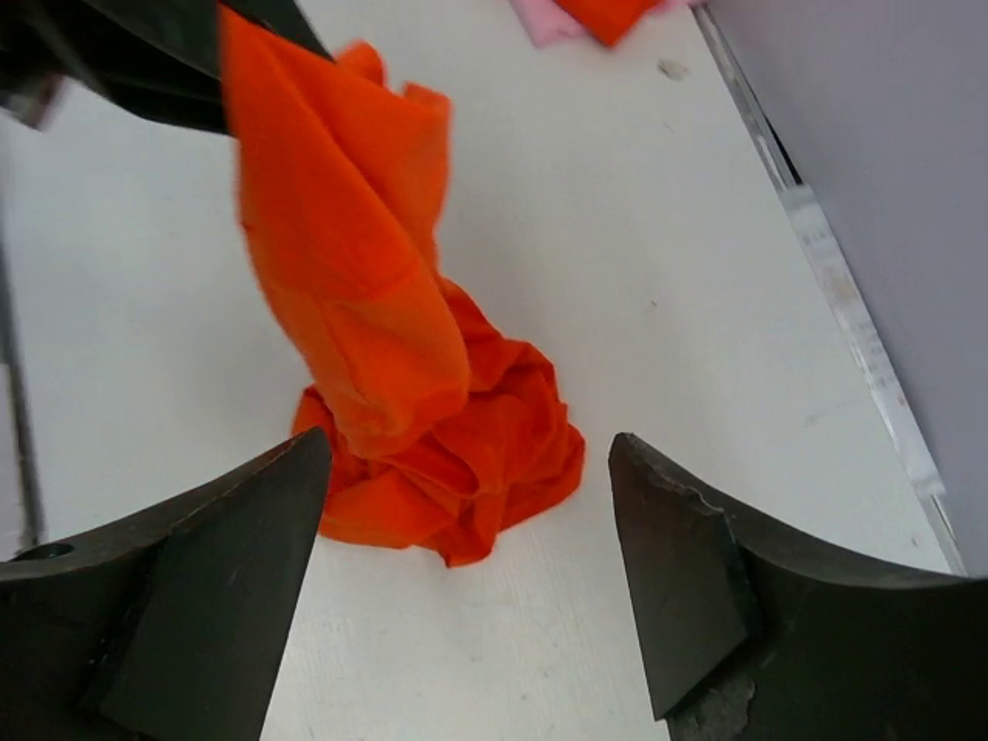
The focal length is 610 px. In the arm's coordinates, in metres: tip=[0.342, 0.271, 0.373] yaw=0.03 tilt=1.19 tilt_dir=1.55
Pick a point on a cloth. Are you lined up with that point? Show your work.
Cloth: at (440, 412)
Spot straight below the gripper: (437, 526)
Gap right in the picture ≈ -0.005 m
Gap up in the picture ≈ 0.043 m
Picture right, in the arm's axes = (cos(yaw), sin(yaw)) = (cos(0.03), sin(0.03)) = (1.000, 0.030)
Picture up, in the arm's axes = (-sin(yaw), cos(yaw)) = (-0.030, 1.000)
Move = gap right × picture right + gap up × picture up = -0.005 × (1.000, 0.030) + 0.043 × (-0.030, 1.000) = (-0.006, 0.043) m
New position = tip + move = (0.342, 0.271) + (-0.006, 0.043) = (0.336, 0.314) m
Length of the move = √((-0.006)² + 0.043²) = 0.043 m
Lined up (within 0.02 m)? 0.043 ≥ 0.02, so no
